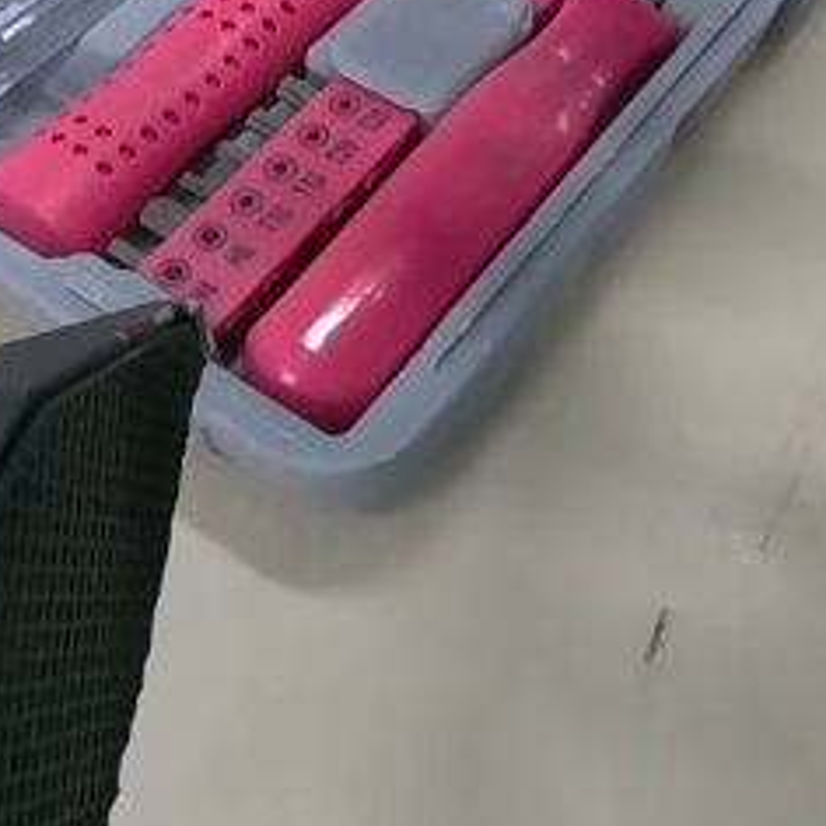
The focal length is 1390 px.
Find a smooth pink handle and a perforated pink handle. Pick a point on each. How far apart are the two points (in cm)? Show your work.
Smooth pink handle: pixel (372, 295), depth ≈ 18.4 cm
Perforated pink handle: pixel (110, 155), depth ≈ 19.8 cm
Gap in the image plane ≈ 4.4 cm
Depth gap = 19.8 − 18.4 = 1.4 cm
Total distance = √(gap in the image plane² + depth gap²) = √(4.4² + 1.4²) = 4.6 cm
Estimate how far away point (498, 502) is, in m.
0.18
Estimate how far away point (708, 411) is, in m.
0.19
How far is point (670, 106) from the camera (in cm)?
20.8
